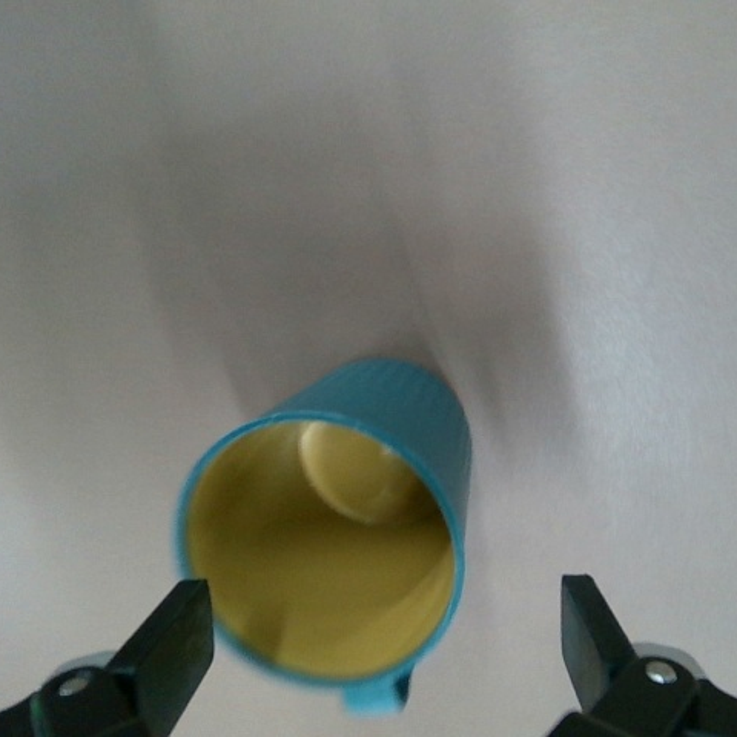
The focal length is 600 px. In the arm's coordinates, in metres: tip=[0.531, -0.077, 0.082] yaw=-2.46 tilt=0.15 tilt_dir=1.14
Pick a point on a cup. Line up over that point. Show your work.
Cup: at (321, 515)
Spot straight below the gripper: (424, 480)
Gap right in the image: about -0.041 m
Gap up in the image: about -0.012 m
Image right, in the arm's axes = (cos(yaw), sin(yaw)) = (cos(-2.46), sin(-2.46)) = (-0.777, -0.630)
Image up, in the arm's axes = (-sin(yaw), cos(yaw)) = (0.630, -0.777)
Move = gap right * image right + gap up * image up = -0.041 * (-0.777, -0.630) + (-0.012) * (0.630, -0.777) = (0.024, 0.035) m
New position = tip + move = (0.531, -0.077) + (0.024, 0.035) = (0.555, -0.042) m
Distance to move = sqrt(0.024^2 + 0.035^2) = 0.042 m
Already lined up (within 0.02 m)? 0.042 >= 0.02, so no
